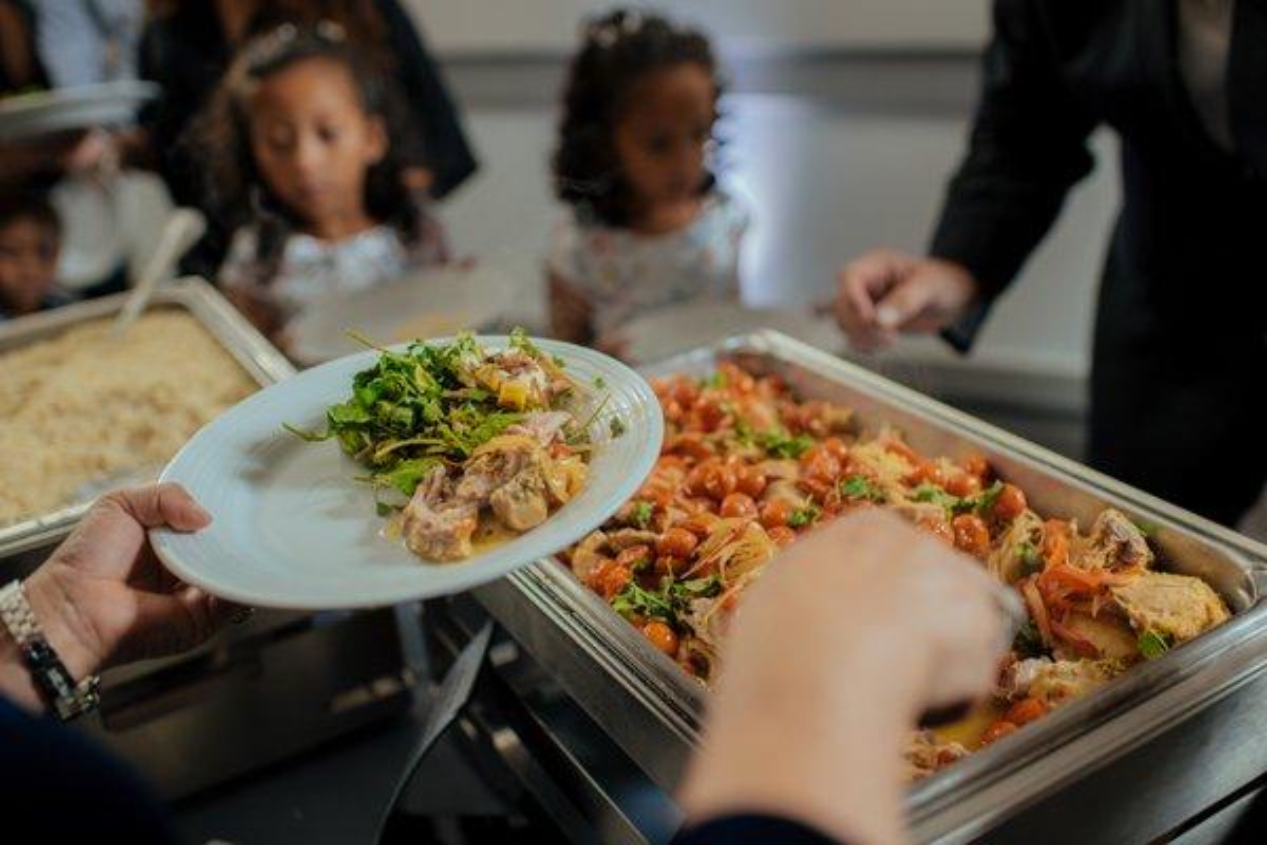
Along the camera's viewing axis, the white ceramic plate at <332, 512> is 85.1 cm out.
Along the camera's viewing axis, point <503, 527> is 82.3 cm out.
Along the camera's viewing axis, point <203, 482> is 85.2 cm out.
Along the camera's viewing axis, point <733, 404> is 113.8 cm out.
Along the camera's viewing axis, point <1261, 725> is 84.6 cm out.
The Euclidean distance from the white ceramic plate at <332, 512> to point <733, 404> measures 37.3 cm.
